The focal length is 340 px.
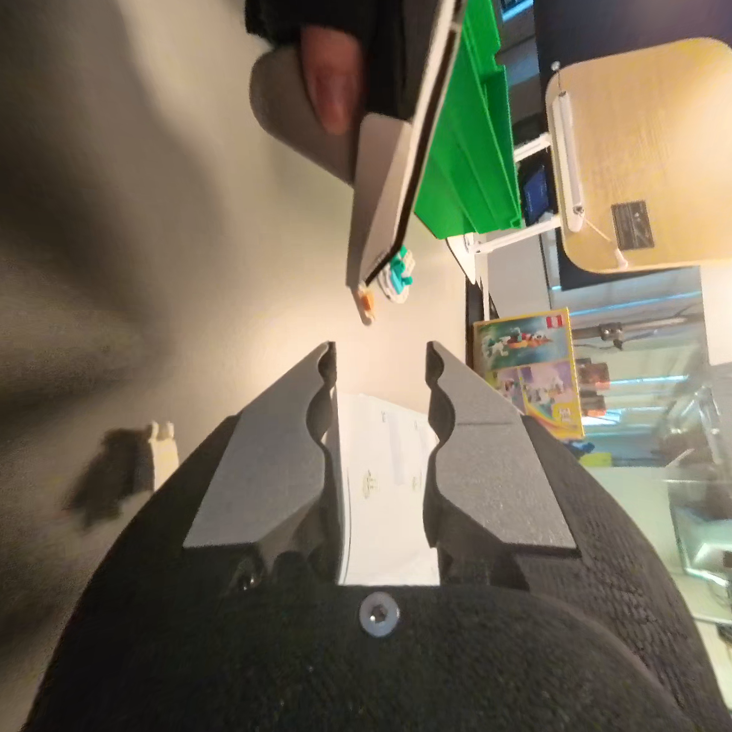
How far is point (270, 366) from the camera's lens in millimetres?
178

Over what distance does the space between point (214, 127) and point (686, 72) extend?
663 mm

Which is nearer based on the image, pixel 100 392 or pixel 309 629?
pixel 309 629

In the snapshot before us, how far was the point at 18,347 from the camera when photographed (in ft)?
0.329

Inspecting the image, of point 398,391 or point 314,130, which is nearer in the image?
point 314,130

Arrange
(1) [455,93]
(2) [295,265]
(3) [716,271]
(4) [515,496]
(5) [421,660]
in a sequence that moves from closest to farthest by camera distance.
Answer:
(5) [421,660], (4) [515,496], (2) [295,265], (1) [455,93], (3) [716,271]

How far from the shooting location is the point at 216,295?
0.156 m

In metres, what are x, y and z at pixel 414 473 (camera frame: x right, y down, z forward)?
(0.043, 0.093, 0.290)

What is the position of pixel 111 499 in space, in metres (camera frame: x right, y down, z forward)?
(-0.081, 0.043, 0.113)

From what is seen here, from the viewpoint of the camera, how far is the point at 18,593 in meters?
0.093

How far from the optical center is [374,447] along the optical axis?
244mm

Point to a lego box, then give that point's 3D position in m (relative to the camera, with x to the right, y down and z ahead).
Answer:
(531, 374), at (0.246, 0.013, 0.494)

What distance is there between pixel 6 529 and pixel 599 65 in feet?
2.523

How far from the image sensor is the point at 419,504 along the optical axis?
0.289 metres

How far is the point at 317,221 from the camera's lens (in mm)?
229

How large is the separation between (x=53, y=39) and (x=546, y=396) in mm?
525

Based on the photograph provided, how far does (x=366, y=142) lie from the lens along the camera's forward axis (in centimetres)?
10.8

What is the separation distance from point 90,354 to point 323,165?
3.91 inches
